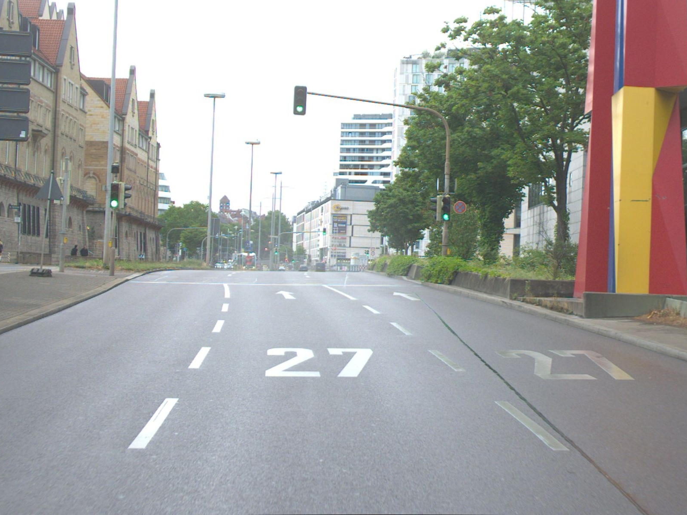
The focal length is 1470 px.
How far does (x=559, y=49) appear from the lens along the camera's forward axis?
41.7 meters

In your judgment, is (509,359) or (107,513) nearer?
(107,513)

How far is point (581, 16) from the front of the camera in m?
42.9

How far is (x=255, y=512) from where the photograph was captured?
8.14 meters

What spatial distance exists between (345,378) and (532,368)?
9.06 ft

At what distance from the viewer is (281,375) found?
625 inches

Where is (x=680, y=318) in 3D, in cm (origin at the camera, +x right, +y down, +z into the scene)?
(557, 100, 2424)

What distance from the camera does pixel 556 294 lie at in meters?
33.0

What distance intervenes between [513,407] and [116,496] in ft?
18.0

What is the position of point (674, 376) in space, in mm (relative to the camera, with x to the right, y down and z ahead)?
(3682, 1317, 16318)

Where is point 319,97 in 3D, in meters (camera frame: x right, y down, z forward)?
(-0.79, -5.32, 49.20)

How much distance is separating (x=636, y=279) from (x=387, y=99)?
76.7ft

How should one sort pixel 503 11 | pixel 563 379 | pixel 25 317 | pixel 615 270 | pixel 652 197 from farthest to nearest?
pixel 503 11 > pixel 615 270 > pixel 652 197 > pixel 25 317 > pixel 563 379

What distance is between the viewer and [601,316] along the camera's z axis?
25.6 m

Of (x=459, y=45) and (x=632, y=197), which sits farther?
(x=459, y=45)

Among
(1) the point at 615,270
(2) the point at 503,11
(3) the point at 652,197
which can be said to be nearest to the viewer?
(3) the point at 652,197

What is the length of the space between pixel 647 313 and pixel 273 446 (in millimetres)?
16064

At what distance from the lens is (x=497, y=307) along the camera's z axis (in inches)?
1206

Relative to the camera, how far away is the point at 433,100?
57.3m

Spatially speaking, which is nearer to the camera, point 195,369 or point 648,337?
point 195,369

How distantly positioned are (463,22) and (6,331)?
2478 cm

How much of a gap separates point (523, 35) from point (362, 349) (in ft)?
75.6

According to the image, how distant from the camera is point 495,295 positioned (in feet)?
114
